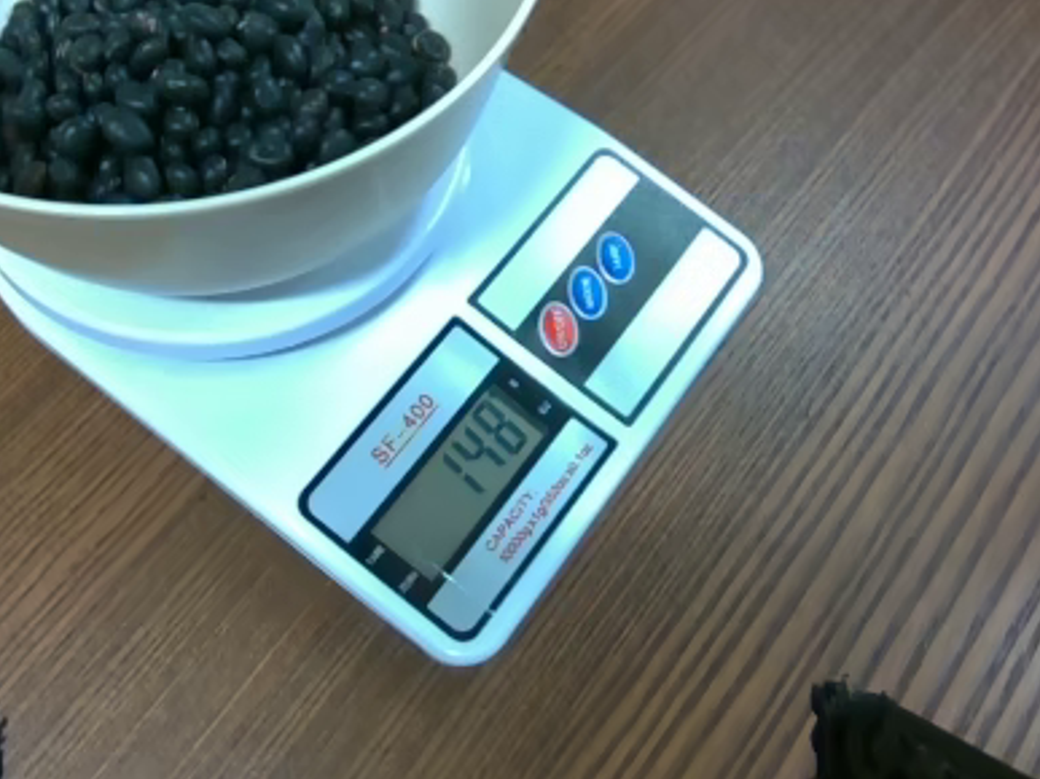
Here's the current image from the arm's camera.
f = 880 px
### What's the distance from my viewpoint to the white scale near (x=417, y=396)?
23.0 cm or so.

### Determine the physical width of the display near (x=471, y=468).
Maybe 2.0 cm.

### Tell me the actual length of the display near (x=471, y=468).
around 5.1 cm

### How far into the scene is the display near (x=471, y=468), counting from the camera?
The display near (x=471, y=468) sits about 22.7 cm away.

